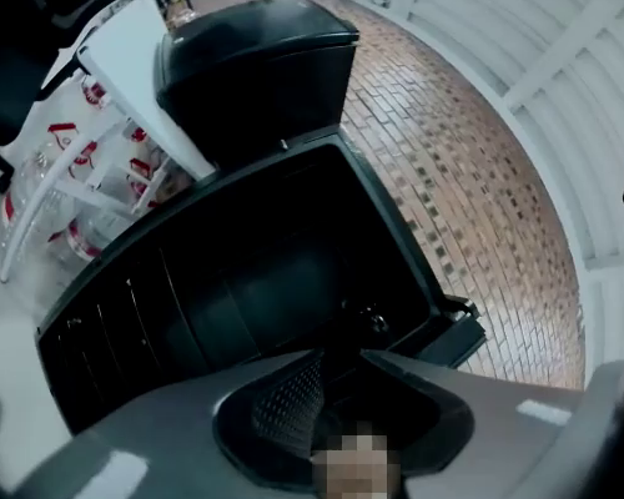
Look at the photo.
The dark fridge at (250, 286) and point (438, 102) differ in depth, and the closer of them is the dark fridge at (250, 286).
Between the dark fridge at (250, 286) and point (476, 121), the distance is 54.5 in.
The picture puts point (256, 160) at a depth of 10.6 in.
